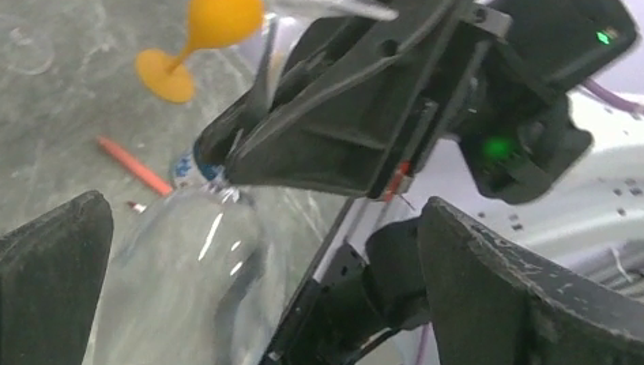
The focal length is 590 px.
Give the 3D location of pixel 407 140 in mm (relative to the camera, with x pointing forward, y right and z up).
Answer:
(247, 35, 18)

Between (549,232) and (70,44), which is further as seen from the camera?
(70,44)

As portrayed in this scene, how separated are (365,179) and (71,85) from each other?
389 millimetres

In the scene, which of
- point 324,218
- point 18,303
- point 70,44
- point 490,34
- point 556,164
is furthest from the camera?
point 324,218

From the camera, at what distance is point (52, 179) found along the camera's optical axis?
0.466 metres

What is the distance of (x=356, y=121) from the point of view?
235 mm

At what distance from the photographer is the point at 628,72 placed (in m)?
0.686

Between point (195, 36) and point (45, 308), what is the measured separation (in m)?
0.513

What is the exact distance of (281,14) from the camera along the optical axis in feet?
0.649

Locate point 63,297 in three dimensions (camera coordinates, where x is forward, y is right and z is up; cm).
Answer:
(11.6, -5.2, -2.3)

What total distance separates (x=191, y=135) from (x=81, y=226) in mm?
503

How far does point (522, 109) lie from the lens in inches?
12.93

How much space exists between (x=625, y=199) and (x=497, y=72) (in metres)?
0.257

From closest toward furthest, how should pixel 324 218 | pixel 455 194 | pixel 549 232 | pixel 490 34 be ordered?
pixel 490 34 → pixel 549 232 → pixel 324 218 → pixel 455 194

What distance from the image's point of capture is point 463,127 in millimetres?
327

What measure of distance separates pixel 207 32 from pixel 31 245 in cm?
49.8

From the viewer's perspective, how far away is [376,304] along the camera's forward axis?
0.553 m

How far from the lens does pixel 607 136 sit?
39.0 centimetres

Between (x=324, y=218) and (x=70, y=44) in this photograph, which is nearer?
(x=70, y=44)

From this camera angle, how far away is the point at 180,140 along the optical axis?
0.600m

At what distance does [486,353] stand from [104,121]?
501 millimetres

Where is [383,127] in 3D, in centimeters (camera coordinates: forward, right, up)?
(24.2, 2.5, 2.3)

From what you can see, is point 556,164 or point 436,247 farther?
point 556,164
